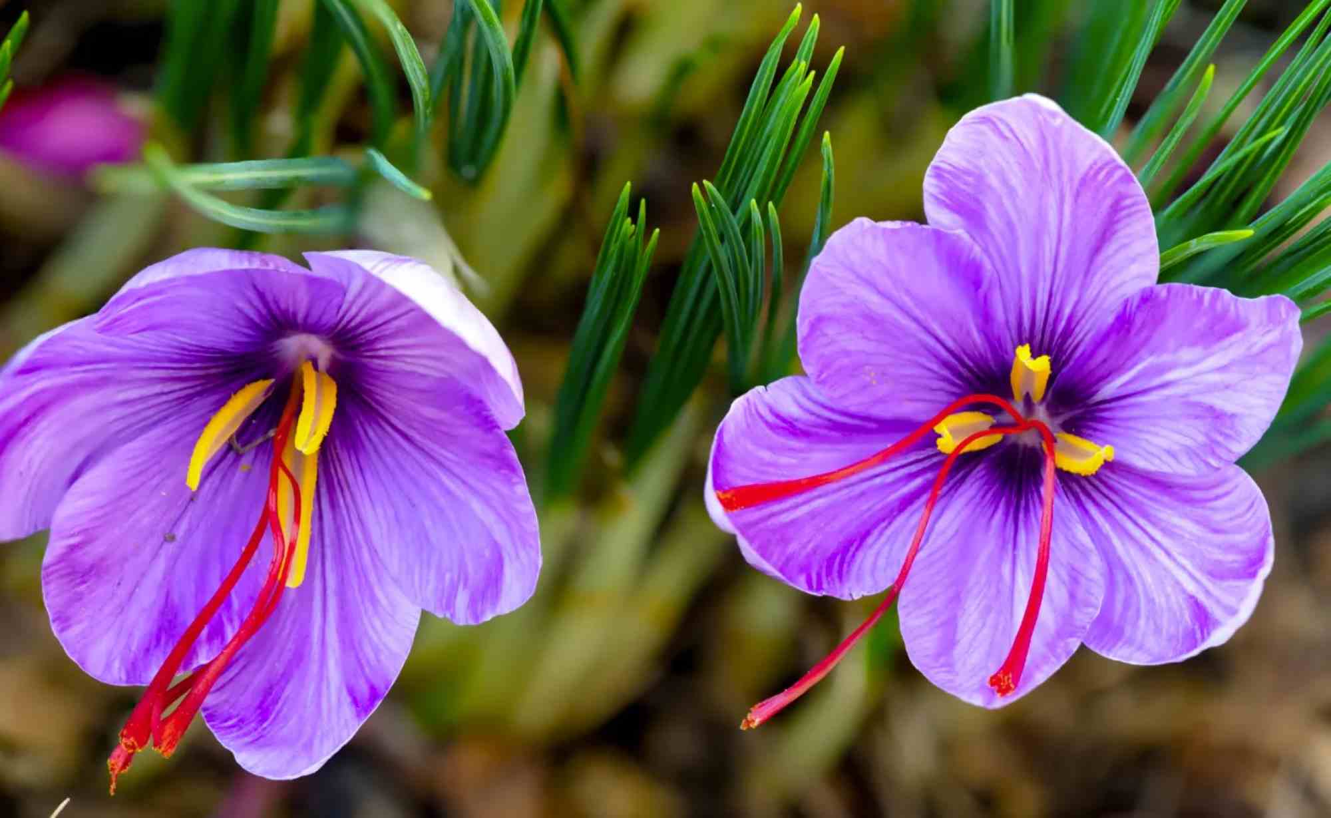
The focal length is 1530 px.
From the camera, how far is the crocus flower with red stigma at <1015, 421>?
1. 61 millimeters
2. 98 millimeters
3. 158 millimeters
3

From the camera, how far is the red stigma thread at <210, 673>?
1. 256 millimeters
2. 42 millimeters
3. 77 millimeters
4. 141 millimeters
4

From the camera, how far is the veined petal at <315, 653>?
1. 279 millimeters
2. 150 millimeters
2

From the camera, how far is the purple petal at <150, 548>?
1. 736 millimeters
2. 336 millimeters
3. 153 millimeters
3

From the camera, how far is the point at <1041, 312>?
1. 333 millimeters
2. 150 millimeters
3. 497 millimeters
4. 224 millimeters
2

